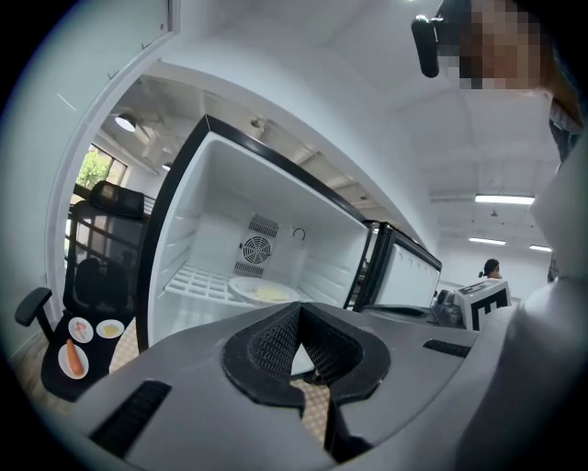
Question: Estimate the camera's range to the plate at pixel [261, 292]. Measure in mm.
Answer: 287 millimeters

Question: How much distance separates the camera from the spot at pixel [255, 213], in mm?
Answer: 391 millimeters

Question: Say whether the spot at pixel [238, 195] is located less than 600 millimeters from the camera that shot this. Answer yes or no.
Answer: yes

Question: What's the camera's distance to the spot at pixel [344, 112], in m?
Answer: 1.291 meters

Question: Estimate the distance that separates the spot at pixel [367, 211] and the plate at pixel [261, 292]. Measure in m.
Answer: 4.704 meters

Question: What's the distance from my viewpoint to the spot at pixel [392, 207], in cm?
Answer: 197.7 centimeters

